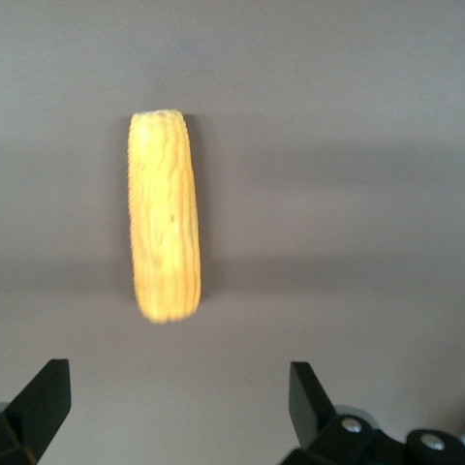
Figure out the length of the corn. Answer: 15.2 centimetres
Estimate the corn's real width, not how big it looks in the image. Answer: 4.7 centimetres
